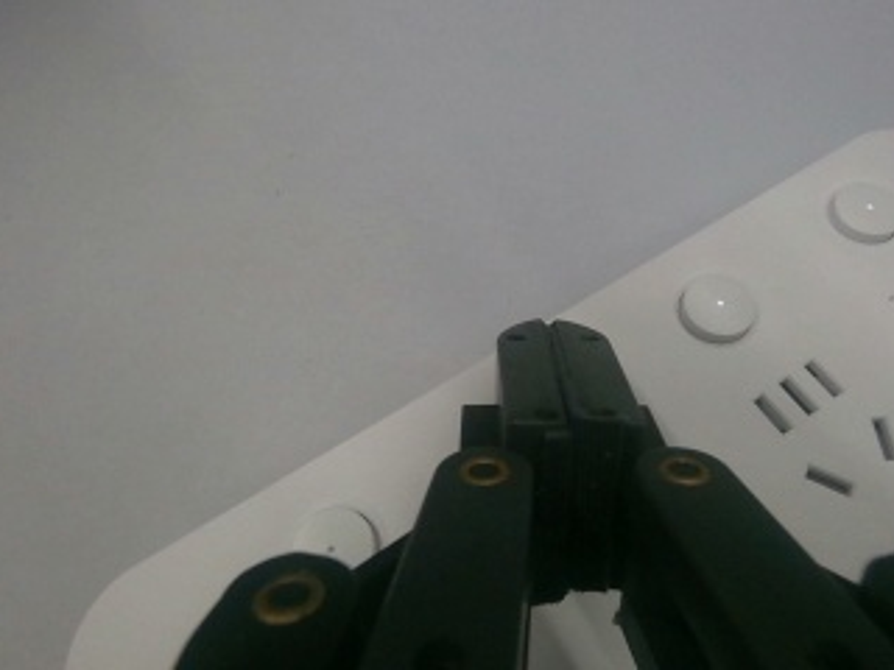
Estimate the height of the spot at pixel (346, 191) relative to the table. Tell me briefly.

It's 0.000 meters up.

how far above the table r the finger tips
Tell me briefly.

The drop is 0.032 meters.

